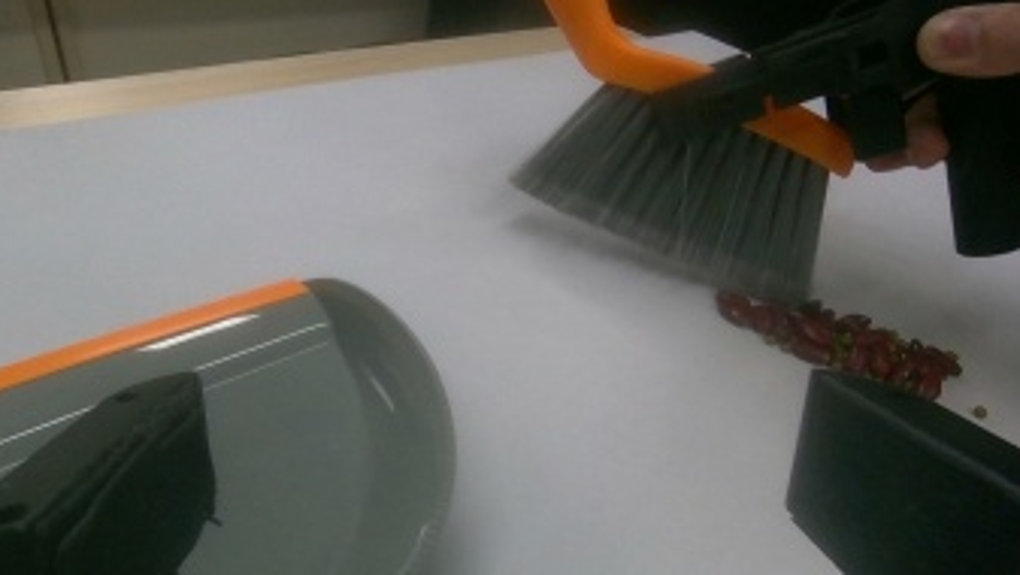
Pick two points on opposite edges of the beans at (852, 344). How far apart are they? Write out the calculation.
Physical size ≈ 10.5 cm
Endpoints: (714, 301), (957, 377)
Size in the image = √((957 − 714)² + (377 − 301)²) = 255 px
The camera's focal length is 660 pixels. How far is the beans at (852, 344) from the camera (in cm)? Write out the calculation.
Distance from the camera = focal length × physical size / size in the image = 660 × 10.5 / 255 = 27.2 cm
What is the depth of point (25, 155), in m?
0.311
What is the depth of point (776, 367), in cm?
26.7
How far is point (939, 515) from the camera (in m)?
0.069
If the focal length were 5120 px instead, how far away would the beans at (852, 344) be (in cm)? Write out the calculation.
Distance from the camera = focal length × physical size / size in the image = 5120 × 10.5 / 255 = 210.8 cm
